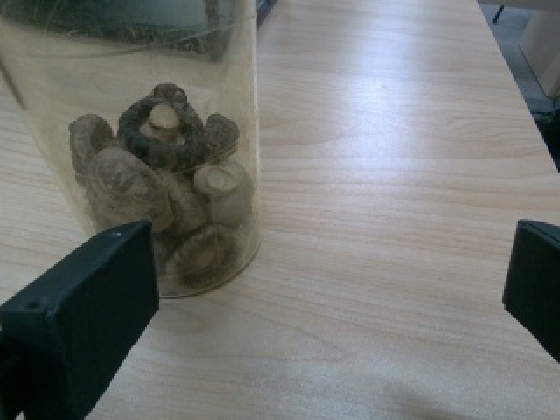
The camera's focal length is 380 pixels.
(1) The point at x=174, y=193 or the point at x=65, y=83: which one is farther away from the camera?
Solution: That's the point at x=174, y=193.
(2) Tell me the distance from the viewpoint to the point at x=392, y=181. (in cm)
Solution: It's roughly 18.5 cm from the lens.
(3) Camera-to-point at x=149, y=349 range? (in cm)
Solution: Depth: 12.6 cm.
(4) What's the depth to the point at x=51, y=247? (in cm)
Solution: Its depth is about 15.5 cm.
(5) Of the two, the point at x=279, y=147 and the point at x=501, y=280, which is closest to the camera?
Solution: The point at x=501, y=280, I think.
